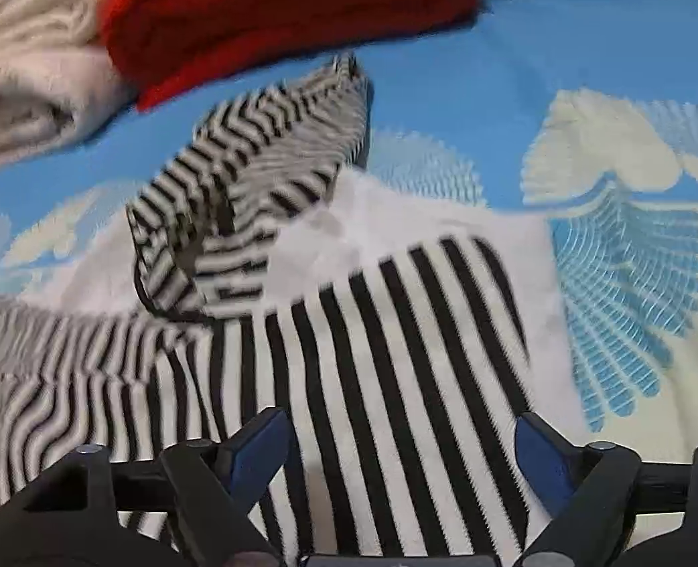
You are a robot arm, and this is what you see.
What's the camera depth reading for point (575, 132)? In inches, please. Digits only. 13.8
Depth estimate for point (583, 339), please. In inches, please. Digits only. 8.9
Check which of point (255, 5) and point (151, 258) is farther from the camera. point (255, 5)
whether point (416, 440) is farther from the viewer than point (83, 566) yes
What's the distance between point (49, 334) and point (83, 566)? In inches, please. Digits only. 13.3
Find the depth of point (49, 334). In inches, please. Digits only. 13.1
